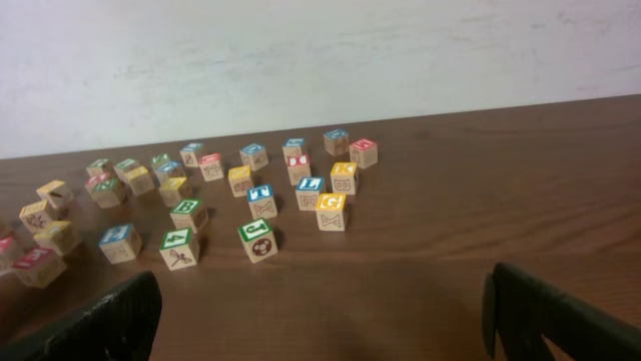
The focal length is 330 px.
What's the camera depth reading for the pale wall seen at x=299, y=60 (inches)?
About 22.0 inches.
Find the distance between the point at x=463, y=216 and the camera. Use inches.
About 13.8 inches.
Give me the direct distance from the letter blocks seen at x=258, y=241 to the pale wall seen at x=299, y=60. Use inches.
About 13.9 inches.
